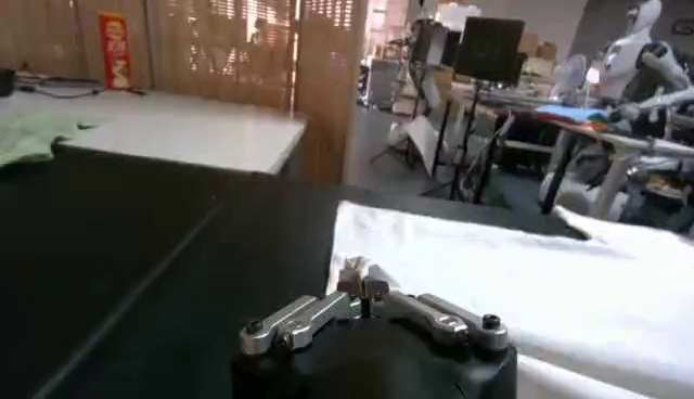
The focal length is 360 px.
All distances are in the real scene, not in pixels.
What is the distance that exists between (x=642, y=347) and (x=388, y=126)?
503.1cm

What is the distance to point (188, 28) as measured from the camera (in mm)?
1160

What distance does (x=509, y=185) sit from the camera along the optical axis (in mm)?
3415

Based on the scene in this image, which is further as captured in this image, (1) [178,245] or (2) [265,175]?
(2) [265,175]

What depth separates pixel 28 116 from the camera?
683 mm

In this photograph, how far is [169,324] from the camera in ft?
0.908

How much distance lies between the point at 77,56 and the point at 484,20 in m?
1.992

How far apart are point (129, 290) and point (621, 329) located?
455mm

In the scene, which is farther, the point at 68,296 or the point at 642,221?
the point at 642,221

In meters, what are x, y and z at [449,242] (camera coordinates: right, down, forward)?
(0.134, 0.054, 0.456)

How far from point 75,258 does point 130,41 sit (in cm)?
112.3

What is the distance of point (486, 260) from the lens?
42.9cm

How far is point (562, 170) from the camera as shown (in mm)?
2354

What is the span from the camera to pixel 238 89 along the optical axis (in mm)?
1197

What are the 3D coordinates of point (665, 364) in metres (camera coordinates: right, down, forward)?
(0.272, 0.140, 0.303)

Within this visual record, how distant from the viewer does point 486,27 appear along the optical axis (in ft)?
6.758

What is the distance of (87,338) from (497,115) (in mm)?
2360

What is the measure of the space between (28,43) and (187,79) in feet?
1.588

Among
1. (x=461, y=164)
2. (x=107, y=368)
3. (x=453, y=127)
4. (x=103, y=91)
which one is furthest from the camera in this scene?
(x=453, y=127)

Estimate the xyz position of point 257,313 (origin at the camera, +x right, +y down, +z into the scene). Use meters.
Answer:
(-0.073, 0.096, 0.299)

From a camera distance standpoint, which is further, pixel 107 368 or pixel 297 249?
pixel 297 249

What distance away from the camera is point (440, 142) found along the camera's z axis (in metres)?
3.410

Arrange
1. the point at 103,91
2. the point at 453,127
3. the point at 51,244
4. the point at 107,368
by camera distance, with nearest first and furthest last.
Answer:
1. the point at 107,368
2. the point at 51,244
3. the point at 103,91
4. the point at 453,127
